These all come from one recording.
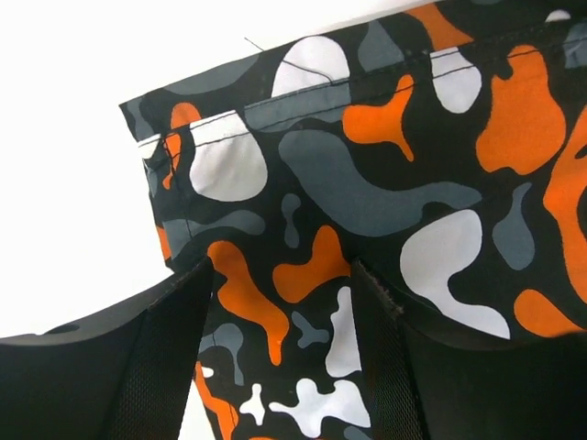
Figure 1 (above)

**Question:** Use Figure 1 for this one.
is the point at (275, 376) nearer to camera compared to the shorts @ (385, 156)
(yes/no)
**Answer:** no

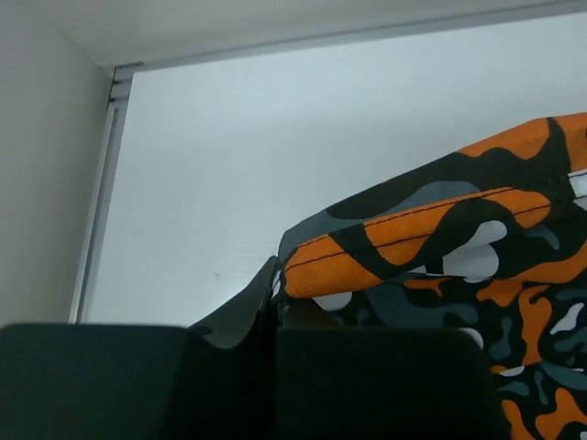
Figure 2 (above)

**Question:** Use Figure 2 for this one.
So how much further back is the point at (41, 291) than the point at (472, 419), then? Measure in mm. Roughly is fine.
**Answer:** ~389 mm

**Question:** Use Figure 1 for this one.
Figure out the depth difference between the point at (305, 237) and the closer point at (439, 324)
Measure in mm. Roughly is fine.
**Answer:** ~67 mm

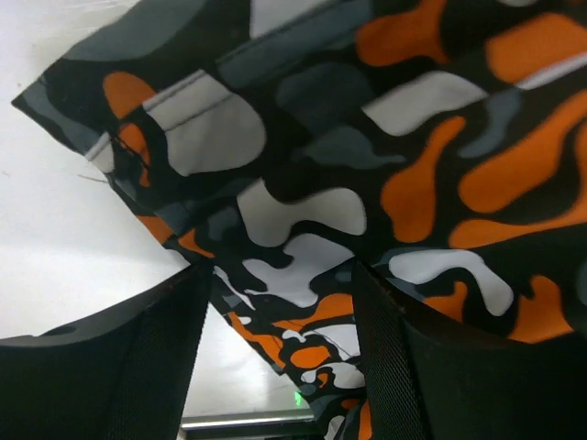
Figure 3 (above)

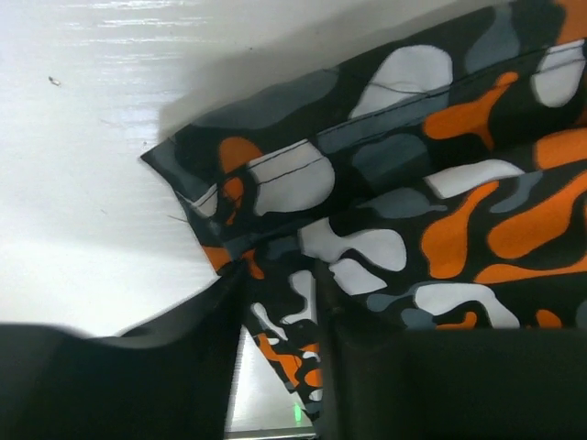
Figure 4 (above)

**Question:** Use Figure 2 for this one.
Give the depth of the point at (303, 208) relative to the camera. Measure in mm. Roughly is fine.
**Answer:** ~393 mm

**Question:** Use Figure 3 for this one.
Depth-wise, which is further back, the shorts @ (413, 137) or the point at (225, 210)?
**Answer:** the point at (225, 210)

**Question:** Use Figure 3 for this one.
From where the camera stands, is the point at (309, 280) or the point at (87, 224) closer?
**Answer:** the point at (87, 224)

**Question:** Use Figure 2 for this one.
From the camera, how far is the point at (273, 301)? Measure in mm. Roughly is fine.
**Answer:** ~96 mm

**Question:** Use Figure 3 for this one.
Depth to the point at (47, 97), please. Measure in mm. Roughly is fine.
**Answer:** ~87 mm

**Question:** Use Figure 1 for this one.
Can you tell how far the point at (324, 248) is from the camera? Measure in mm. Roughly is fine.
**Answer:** ~147 mm

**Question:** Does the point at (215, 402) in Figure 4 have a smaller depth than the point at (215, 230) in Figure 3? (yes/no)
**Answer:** yes

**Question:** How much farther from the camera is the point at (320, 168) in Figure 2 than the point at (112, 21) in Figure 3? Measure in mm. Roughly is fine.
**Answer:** 319 mm

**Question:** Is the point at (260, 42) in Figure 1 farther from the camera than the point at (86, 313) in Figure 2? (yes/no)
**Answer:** no

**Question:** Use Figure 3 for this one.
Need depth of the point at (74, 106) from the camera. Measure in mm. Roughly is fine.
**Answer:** ~89 mm

